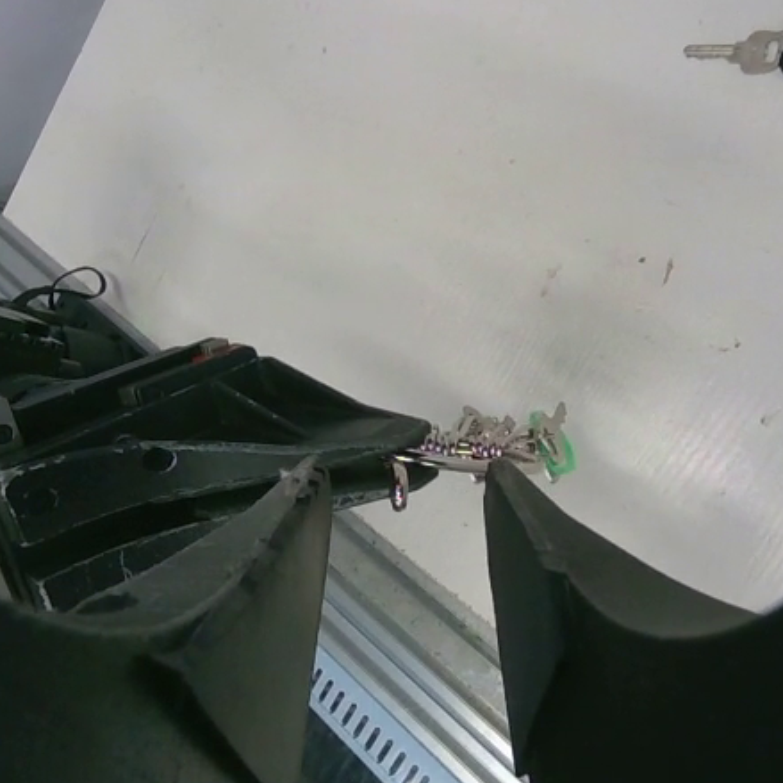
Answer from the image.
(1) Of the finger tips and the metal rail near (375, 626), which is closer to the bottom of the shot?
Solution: the metal rail near (375, 626)
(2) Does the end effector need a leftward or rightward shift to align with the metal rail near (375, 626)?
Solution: left
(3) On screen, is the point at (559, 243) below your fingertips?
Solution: no
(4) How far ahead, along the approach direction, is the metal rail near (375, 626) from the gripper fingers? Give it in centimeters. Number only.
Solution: 8.8
